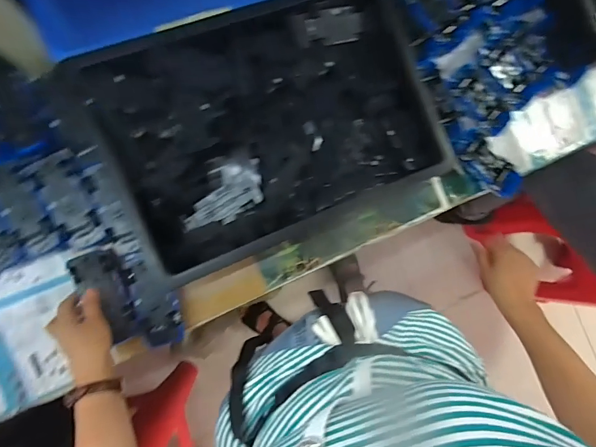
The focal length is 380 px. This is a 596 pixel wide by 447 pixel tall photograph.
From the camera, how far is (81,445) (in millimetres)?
411

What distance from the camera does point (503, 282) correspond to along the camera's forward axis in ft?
1.68

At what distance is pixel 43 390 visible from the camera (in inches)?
22.27

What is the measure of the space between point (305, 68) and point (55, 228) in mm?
415

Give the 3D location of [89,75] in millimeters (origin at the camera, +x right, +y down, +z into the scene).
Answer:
(-258, -185, 503)

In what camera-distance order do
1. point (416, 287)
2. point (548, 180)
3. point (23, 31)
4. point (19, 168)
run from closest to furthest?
point (23, 31) → point (19, 168) → point (548, 180) → point (416, 287)

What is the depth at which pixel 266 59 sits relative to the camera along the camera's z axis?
1.786 ft

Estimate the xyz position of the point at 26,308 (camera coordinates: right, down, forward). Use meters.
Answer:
(-0.376, 0.119, 0.569)

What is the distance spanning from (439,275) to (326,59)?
1.00 metres

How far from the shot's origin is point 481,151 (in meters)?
0.61

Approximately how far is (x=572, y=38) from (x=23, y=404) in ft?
3.37

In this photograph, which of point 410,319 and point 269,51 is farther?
point 269,51

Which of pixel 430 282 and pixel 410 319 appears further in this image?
pixel 430 282

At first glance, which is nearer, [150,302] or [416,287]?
[150,302]

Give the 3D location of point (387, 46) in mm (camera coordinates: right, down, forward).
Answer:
(137, -266, 557)

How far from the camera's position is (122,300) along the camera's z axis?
21.68 inches

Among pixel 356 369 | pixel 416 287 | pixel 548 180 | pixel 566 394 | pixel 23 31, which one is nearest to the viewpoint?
pixel 356 369

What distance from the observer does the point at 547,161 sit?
65.4cm

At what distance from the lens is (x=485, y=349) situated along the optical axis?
1257mm

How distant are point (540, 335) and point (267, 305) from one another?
920 millimetres

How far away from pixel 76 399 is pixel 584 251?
3.301ft

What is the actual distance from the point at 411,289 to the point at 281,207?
92.2 centimetres

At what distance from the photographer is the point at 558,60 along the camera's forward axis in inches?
25.02
